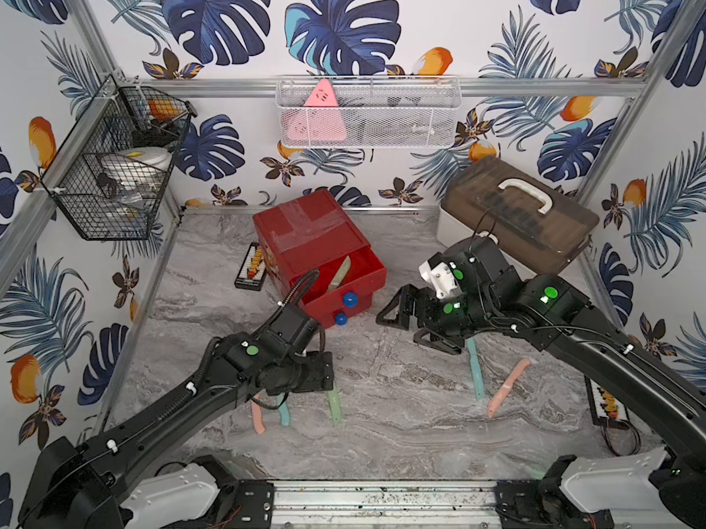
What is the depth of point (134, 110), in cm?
99.2
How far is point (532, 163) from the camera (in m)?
1.115
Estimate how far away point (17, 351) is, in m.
0.685
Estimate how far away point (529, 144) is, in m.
1.100
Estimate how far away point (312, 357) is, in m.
0.723
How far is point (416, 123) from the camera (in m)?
0.967
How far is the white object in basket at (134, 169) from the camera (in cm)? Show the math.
Actual size: about 12.8 cm
Edge pixels: (101, 169), (167, 169)
Size in the image = 167 - 101 = 66 px
Focal length: about 420 px
Depth = focal length * actual size / size in the image = 420 * 12.8 / 66 = 81.5 cm
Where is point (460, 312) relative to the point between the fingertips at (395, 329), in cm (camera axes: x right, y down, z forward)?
7.9, -4.3, -11.4
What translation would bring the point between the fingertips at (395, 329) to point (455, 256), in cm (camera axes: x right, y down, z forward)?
6.1, -12.2, -15.7
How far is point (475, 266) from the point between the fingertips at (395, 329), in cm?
21.6
